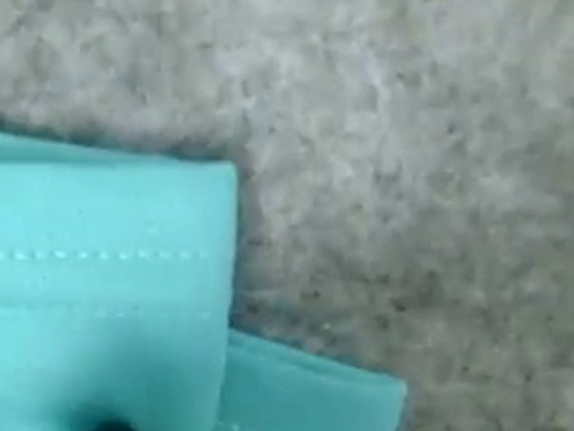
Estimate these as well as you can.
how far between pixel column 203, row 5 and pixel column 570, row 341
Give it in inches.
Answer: 2.4 in
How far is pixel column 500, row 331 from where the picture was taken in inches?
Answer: 4.5 in
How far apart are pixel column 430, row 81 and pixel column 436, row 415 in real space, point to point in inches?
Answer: 1.6 in
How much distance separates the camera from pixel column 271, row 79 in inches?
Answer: 4.1 in
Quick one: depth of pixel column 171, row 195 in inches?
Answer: 4.2 in
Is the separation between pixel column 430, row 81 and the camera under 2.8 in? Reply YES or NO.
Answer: NO
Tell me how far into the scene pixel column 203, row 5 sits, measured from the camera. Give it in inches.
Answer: 3.9 in
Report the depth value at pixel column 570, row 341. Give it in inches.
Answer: 4.6 in
